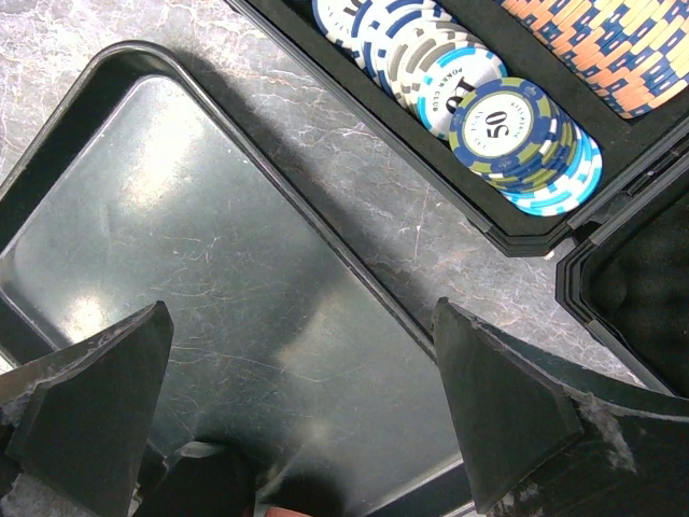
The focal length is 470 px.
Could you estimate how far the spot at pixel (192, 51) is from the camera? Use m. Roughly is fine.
0.25m or so.
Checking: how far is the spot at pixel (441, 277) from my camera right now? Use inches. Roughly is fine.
I'd say 11in.
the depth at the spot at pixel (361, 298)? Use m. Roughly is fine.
The depth is 0.29m.
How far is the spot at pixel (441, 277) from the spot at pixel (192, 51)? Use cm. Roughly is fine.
approx 19cm
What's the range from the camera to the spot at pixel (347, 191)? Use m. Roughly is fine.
Depth: 0.27m.
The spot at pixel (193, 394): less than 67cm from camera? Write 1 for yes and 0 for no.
1
